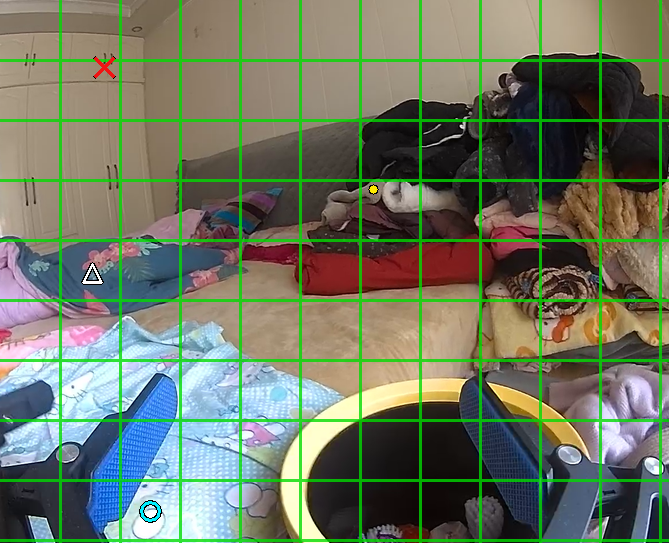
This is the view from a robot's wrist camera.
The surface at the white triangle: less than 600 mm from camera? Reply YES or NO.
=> NO.
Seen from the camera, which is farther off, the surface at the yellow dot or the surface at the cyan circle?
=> The surface at the yellow dot.
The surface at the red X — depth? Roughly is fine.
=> 2319 mm.
